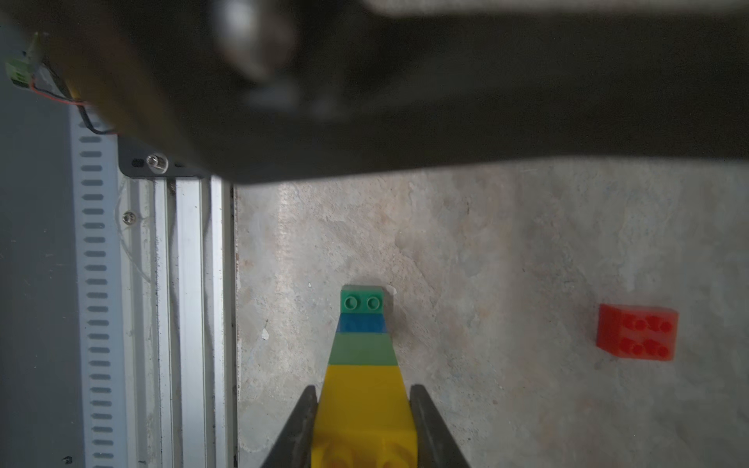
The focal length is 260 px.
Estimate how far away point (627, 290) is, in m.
0.20
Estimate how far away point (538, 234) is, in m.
0.20
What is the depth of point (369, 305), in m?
0.19
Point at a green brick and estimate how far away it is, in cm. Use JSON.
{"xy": [362, 299], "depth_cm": 18.9}
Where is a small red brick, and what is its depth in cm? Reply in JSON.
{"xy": [636, 330], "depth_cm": 17.7}
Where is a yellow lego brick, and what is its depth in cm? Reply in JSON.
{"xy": [365, 429], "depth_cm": 7.5}
